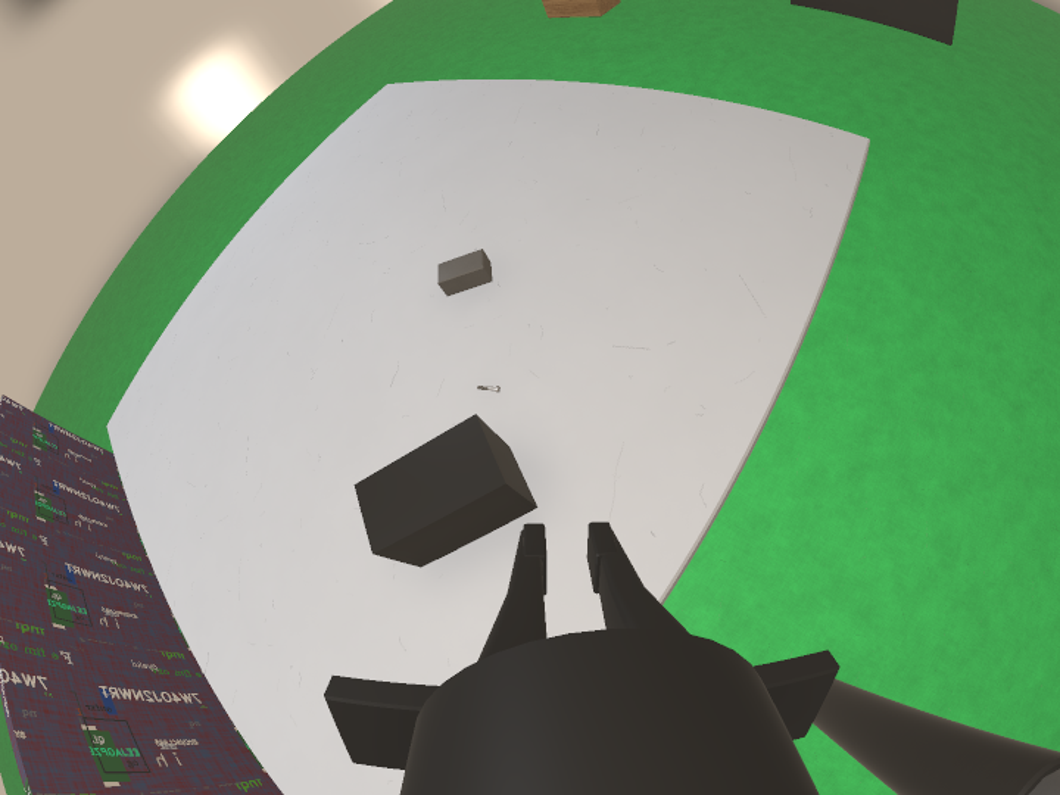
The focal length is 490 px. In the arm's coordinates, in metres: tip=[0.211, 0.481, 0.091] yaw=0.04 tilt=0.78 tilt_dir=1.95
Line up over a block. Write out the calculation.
Block: pixel (443, 495)
Spot straight below the gripper: (634, 583)
Gap right in the image ≈ -0.099 m
Gap up in the image ≈ 0.052 m
Image right, in the arm's axes = (cos(yaw), sin(yaw)) = (cos(0.04), sin(0.04)) = (0.999, 0.040)
Image up, in the arm's axes = (-sin(yaw), cos(yaw)) = (-0.040, 0.999)
Move = gap right × image right + gap up × image up = -0.099 × (0.999, 0.040) + 0.052 × (-0.040, 0.999) = (-0.101, 0.048) m
New position = tip + move = (0.211, 0.481) + (-0.101, 0.048) = (0.110, 0.529) m
Distance to move = √((-0.101)² + 0.048²) = 0.112 m
Lined up already (within 0.02 m)? 0.112 ≥ 0.02, so no
